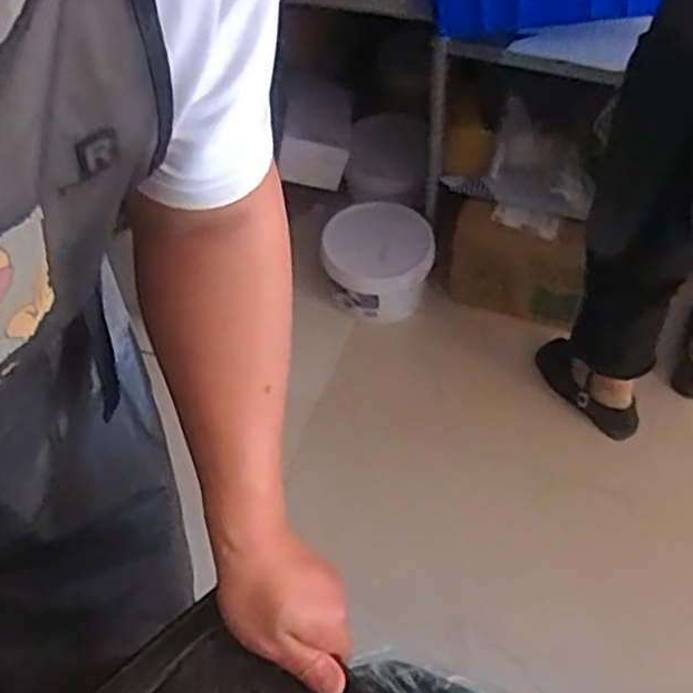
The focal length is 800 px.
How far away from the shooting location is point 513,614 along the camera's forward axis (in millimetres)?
1408

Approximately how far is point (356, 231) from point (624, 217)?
0.75 meters

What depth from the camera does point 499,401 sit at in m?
1.62

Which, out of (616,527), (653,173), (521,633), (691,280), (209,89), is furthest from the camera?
(616,527)

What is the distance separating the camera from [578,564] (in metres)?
1.49

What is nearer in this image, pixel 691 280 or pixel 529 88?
pixel 691 280

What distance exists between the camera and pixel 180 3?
0.965 feet

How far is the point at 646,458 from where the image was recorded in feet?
5.22

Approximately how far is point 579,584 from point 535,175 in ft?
2.50

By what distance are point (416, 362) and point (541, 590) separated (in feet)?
1.61

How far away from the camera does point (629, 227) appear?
1011 millimetres

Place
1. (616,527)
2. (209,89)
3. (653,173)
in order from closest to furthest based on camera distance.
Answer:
(209,89), (653,173), (616,527)

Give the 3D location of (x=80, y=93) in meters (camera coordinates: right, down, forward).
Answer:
(-0.100, -0.095, 0.300)

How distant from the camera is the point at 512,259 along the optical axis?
5.169 feet

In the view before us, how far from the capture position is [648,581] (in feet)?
4.83

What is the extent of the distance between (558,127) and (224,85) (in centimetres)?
124.6

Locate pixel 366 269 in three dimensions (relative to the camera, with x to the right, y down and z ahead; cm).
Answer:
(4.2, -16.0, 166.1)

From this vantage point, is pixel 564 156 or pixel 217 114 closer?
pixel 217 114

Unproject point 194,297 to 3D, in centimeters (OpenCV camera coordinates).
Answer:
(-9.5, -3.1, 50.4)

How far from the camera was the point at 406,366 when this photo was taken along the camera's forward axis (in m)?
1.62

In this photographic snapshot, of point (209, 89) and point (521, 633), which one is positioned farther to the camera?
point (521, 633)

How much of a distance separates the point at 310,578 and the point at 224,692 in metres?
0.10

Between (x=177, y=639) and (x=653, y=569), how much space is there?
45.64 inches
